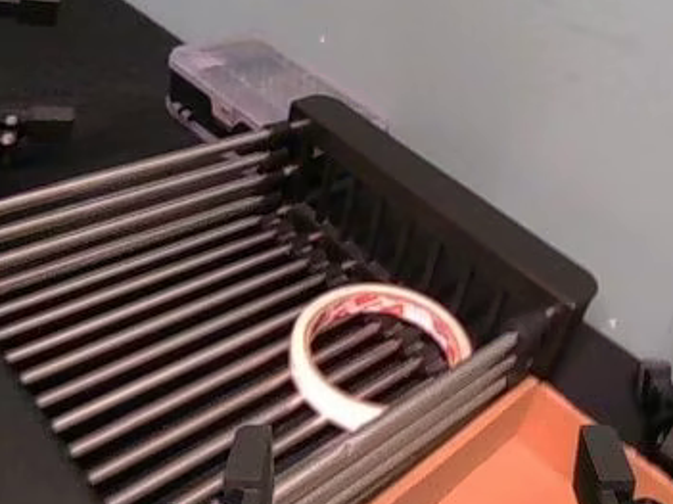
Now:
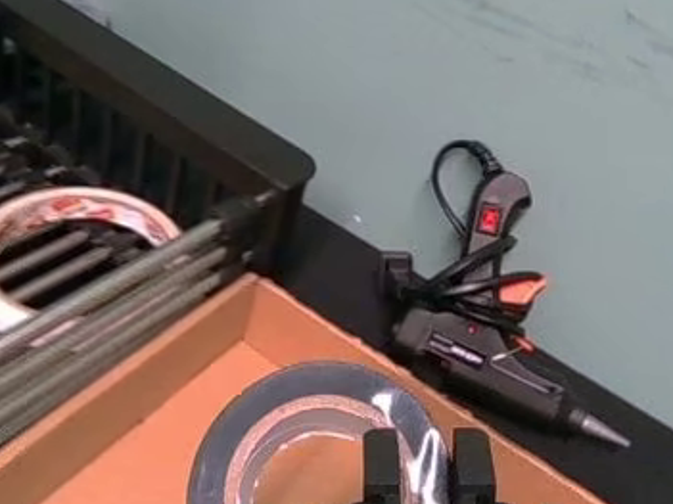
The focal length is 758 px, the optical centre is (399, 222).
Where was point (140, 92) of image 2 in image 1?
[439, 208]
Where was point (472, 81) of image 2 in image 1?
out of view
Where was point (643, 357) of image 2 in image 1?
out of view
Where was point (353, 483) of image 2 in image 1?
out of view
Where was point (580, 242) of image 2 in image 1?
out of view
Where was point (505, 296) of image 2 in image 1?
out of view
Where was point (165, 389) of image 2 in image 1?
[455, 480]
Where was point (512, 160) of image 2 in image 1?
out of view
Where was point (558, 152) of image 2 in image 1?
out of view
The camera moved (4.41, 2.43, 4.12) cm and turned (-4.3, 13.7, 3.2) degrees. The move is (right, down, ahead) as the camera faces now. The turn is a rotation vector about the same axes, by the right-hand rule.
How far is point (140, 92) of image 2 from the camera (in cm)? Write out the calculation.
Match in image 1: (439, 208)
Lens distortion: small
Without the rotation = (439, 208) rotated by (4.3, -13.7, -3.2) degrees = (253, 153)
Parallax in x = 253 - 140 = 113 px
Pixels from centre = 253 - 399 = -146 px
Depth = (focal length * move right - pixels from centre * move ahead) / parallax = (758 * 4.41 - (-146) * 4.12) / 113 = (3342.78 - (-601.52)) / 113 = 3944.3 / 113 = 34.9 cm
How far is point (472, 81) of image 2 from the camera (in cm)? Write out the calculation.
Match in image 1: out of view, so can't triangulate
Depth by eye ≈ 37.4 cm
